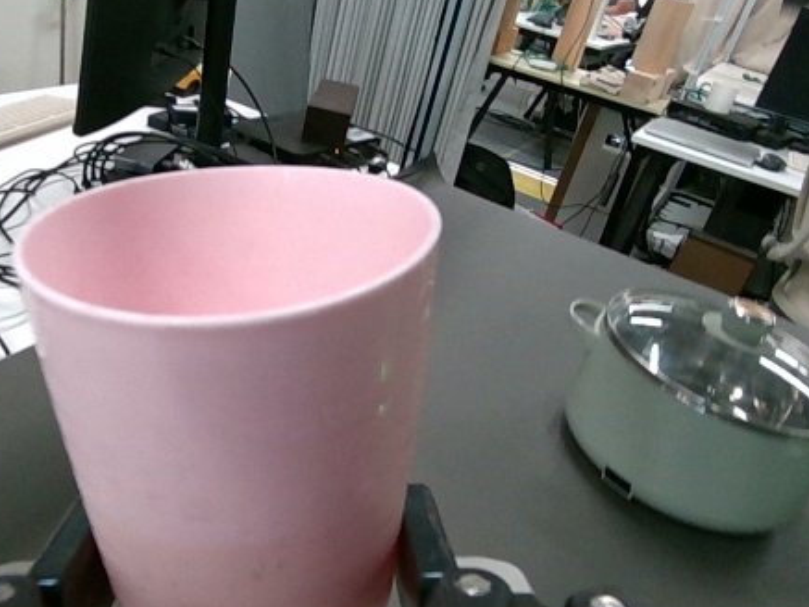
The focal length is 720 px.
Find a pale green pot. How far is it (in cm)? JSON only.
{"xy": [715, 411], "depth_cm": 61.7}
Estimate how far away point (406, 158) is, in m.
1.400
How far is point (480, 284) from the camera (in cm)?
105.0
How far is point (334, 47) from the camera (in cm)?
264.4
